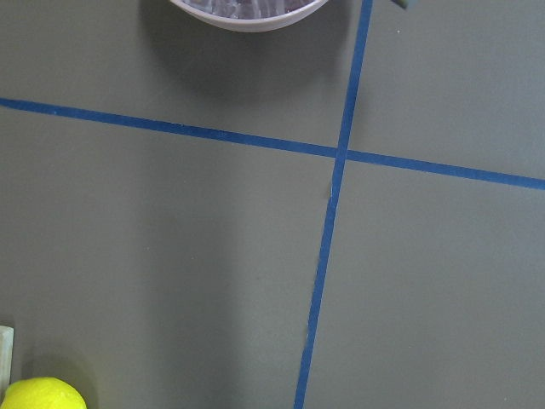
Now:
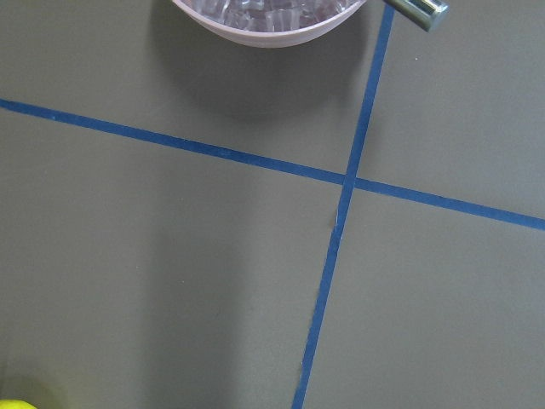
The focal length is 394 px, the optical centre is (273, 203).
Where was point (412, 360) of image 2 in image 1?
[408, 315]
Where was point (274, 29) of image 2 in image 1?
[261, 13]
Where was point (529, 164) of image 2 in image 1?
[509, 125]
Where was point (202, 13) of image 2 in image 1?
[190, 3]
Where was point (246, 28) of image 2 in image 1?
[233, 14]
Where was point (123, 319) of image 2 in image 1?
[139, 296]
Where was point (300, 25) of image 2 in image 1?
[285, 7]
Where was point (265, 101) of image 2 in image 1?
[256, 83]
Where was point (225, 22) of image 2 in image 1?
[213, 10]
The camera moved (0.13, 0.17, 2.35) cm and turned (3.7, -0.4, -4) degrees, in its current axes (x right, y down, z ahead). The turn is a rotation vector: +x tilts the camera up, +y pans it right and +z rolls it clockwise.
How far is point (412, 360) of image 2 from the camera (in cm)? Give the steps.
Same point in image 1: (408, 315)
Lens distortion: small
Without the rotation = (408, 315) rotated by (-3.7, 0.4, 4) degrees = (405, 353)
Shift in x = 405 - 412 = -7 px, too small to triangulate
Depth by eye ~ 37.1 cm
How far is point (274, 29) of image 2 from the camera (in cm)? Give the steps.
Same point in image 1: (261, 13)
Lens distortion: small
Without the rotation = (261, 13) rotated by (-3.7, 0.4, 4) degrees = (276, 43)
Shift in y = 43 - 29 = 14 px
Pixels from centre = 43 - 203 = -160 px
Depth = (focal length * move down - pixels from centre * move ahead) / shift = (394 * 0.17 - (-160) * 2.35) / 14 = (66.98 - (-376)) / 14 = 442.98 / 14 = 31.6 cm
